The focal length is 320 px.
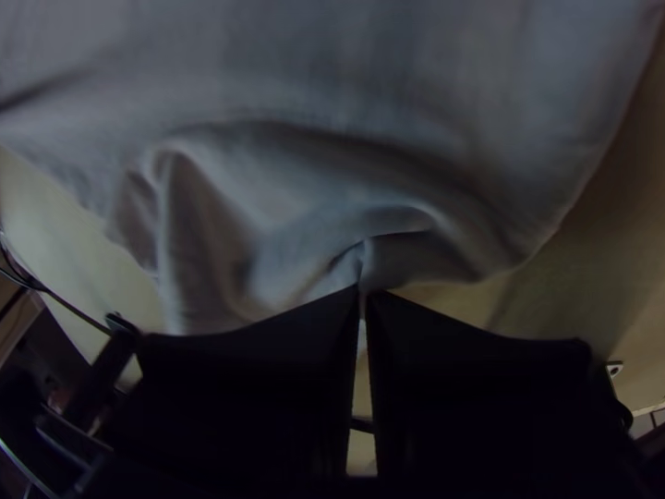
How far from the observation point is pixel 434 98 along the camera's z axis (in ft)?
0.271

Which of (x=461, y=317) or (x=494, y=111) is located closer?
(x=494, y=111)

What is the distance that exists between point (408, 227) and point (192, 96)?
92mm

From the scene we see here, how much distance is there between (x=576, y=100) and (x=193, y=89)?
0.438 feet

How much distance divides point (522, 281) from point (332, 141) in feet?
0.328

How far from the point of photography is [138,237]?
0.466 feet

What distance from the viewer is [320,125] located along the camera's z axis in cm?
9.6

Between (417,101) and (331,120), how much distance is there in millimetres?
28

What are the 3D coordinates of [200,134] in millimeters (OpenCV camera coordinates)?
(-50, -41, 105)

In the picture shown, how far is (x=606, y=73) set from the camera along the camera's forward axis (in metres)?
0.063

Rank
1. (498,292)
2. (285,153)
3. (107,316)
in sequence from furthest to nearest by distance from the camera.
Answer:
(107,316) > (498,292) > (285,153)

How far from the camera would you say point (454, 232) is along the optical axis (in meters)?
0.102

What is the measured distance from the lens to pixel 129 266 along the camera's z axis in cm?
18.0

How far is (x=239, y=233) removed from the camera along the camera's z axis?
12.8cm

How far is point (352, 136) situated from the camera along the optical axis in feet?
0.314

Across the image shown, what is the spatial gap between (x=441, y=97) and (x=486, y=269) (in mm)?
67

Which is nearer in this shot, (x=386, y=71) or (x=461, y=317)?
(x=386, y=71)

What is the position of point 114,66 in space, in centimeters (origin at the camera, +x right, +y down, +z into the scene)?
(-9.7, -7.3, 9.5)

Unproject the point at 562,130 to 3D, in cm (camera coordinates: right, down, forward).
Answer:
(7.2, -3.6, 7.5)

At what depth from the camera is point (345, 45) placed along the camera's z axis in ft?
0.260

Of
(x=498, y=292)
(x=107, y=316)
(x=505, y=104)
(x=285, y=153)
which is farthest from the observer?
(x=107, y=316)

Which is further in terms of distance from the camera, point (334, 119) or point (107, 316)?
point (107, 316)

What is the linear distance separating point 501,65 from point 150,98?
0.420 ft
